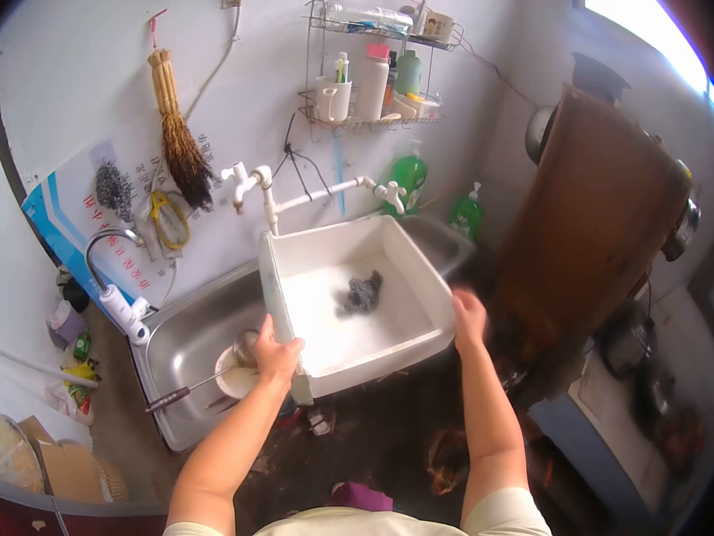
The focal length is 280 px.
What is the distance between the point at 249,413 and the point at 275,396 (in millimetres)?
46

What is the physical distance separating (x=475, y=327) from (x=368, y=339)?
0.251 m

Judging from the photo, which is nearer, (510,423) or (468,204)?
(510,423)

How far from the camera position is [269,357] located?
370 mm

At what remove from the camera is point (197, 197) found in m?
0.470

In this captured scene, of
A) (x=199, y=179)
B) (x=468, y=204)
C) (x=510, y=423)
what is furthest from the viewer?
(x=468, y=204)

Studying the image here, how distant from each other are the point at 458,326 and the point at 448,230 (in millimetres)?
580

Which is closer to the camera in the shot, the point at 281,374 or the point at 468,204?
the point at 281,374

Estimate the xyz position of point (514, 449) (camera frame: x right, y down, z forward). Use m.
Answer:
(0.239, 0.258, 0.289)

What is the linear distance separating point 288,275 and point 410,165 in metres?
0.546

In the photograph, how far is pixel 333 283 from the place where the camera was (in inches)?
28.23

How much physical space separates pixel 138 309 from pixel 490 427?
2.460ft

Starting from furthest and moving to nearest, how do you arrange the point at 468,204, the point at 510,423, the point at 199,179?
1. the point at 468,204
2. the point at 199,179
3. the point at 510,423

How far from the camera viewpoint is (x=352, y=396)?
1280 mm

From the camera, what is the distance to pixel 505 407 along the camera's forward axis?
0.341 m

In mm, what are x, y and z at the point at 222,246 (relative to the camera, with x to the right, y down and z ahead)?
(-359, -61, 678)

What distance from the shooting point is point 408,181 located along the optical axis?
0.918 meters

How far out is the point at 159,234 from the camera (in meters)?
0.487

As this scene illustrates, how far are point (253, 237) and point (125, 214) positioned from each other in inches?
14.05

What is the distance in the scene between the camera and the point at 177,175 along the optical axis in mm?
435

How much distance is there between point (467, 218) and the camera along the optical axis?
955 mm

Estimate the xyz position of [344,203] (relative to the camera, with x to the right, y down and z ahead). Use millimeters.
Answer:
(-39, -207, 871)

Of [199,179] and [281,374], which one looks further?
[199,179]
